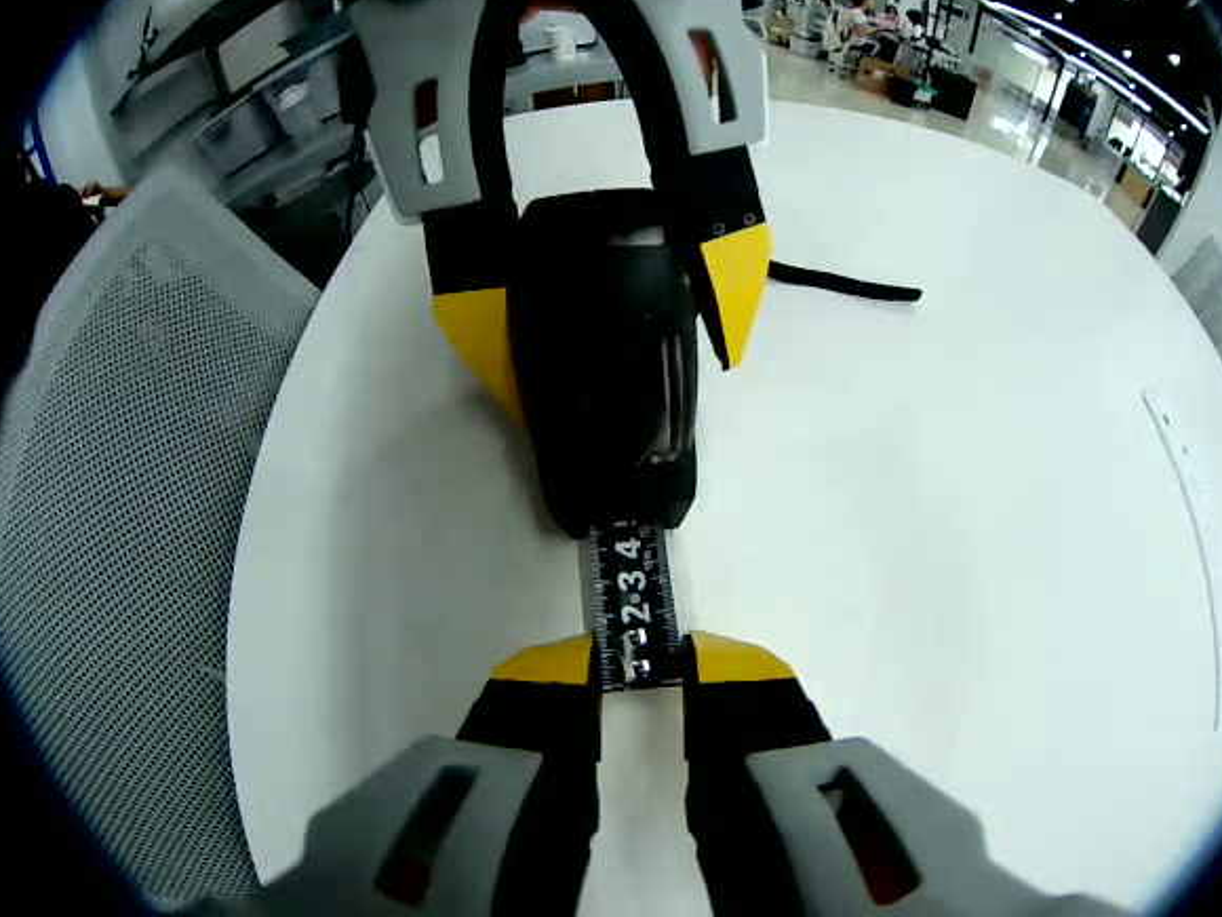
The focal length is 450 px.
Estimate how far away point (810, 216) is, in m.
0.249
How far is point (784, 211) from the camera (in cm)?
25.0
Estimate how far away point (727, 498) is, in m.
0.151
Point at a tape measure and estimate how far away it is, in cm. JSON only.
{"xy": [637, 637], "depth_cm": 11.5}
